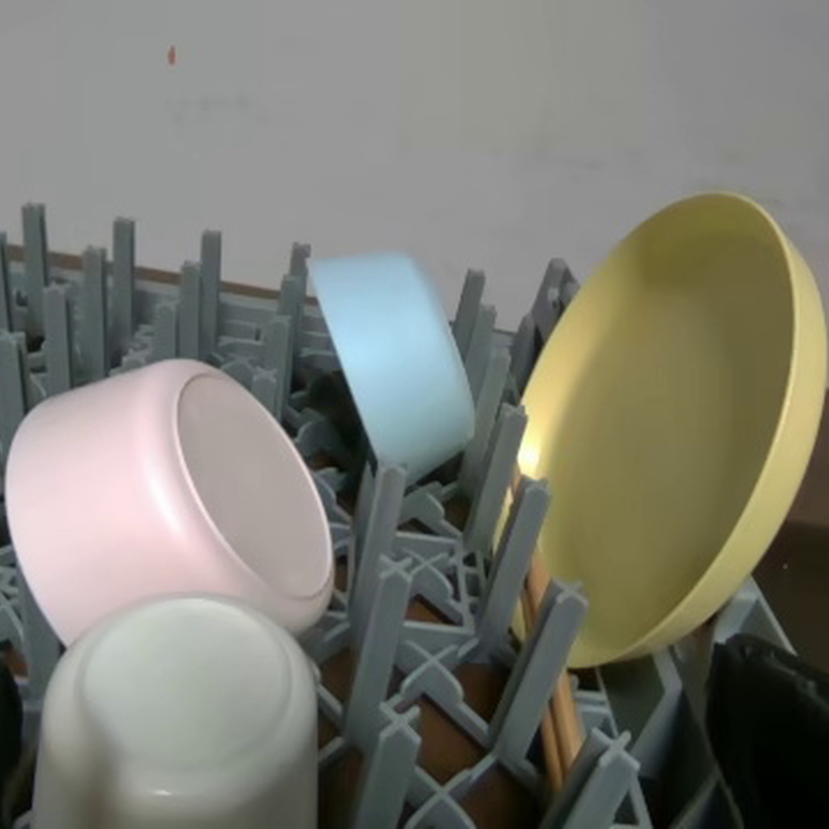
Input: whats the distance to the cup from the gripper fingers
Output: 0.074 metres.
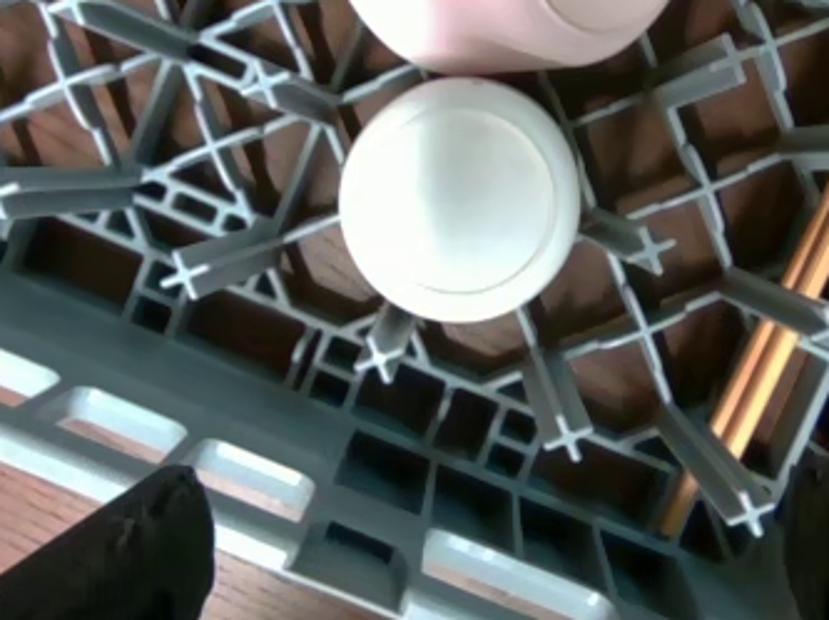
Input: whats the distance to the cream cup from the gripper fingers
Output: 0.104 metres.
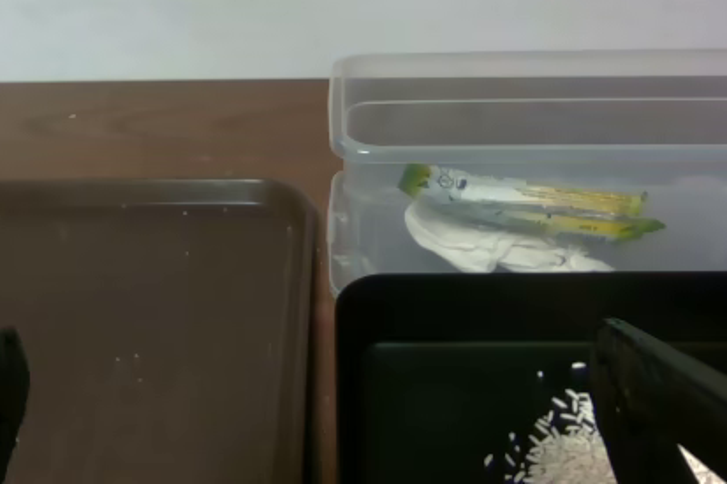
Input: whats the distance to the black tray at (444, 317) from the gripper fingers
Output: 0.223 metres.
